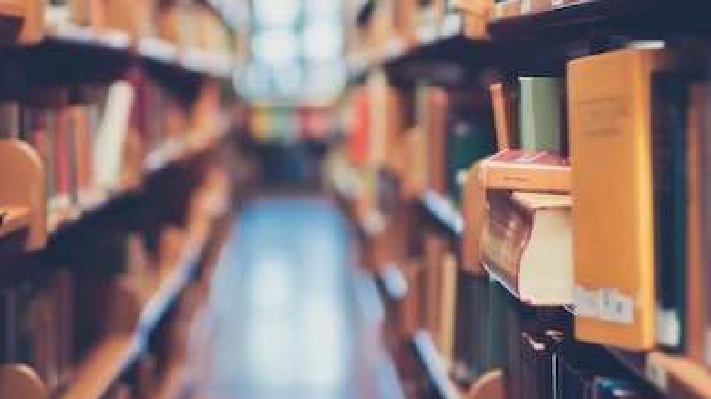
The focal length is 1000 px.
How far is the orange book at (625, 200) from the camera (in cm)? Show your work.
Edges: (625, 48), (625, 349)
Physical size ≈ 36.1 cm
Size in the image = 349 − 48 = 301 px
Depth = focal length × physical size ÷ size in the image = 1000 × 36.1 ÷ 301 = 119.9 cm
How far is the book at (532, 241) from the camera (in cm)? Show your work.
Edges: (529, 192), (529, 305)
Physical size ≈ 16.2 cm
Size in the image = 305 − 192 = 113 px
Depth = focal length × physical size ÷ size in the image = 1000 × 16.2 ÷ 113 = 143.4 cm
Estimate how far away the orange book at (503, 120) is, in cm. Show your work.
Edges: (501, 82), (509, 149)
Physical size ≈ 12.6 cm
Size in the image = √((509 − 501)² + (149 − 82)²) = 67 px
Depth = focal length × physical size ÷ size in the image = 1000 × 12.6 ÷ 67 = 188.1 cm
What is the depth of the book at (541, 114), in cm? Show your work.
Edges: (541, 75), (541, 151)
Physical size ≈ 12.9 cm
Size in the image = 151 − 75 = 76 px
Depth = focal length × physical size ÷ size in the image = 1000 × 12.9 ÷ 76 = 169.7 cm
